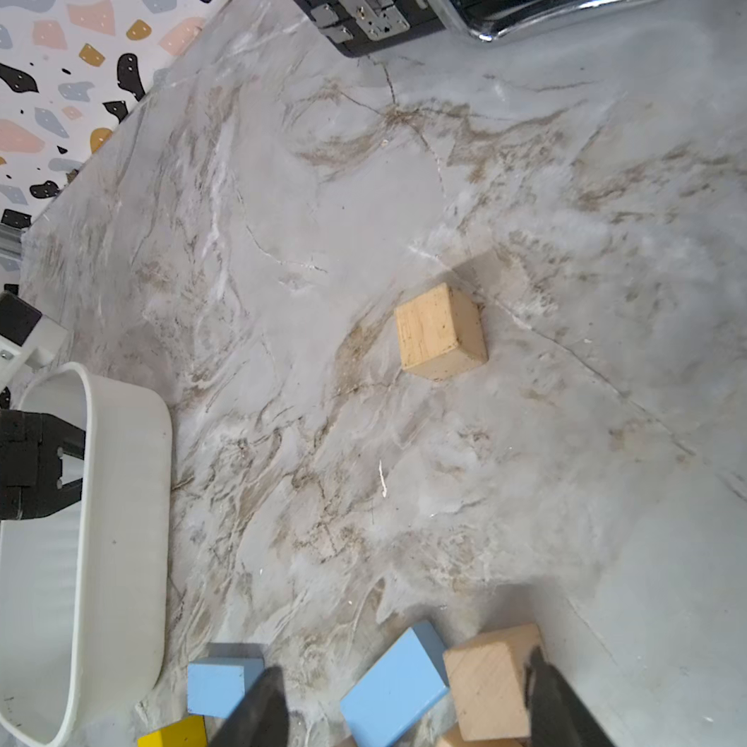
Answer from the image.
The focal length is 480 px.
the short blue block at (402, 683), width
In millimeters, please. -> Just about 30 mm.
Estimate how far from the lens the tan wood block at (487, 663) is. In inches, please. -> Roughly 6.9 in.
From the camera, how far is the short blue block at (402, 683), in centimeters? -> It's roughly 21.5 cm from the lens.
